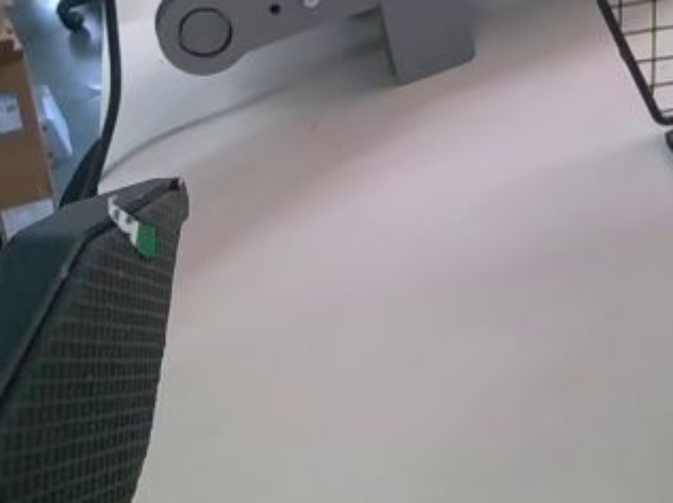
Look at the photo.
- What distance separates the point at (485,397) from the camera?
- roughly 25.2 cm
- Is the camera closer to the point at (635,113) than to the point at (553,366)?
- no
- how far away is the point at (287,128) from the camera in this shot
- roughly 39.5 cm
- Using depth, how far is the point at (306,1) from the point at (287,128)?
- roughly 6.4 cm
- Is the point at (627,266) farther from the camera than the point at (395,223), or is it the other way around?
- the point at (395,223)
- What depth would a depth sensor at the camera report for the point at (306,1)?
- roughly 35.6 cm
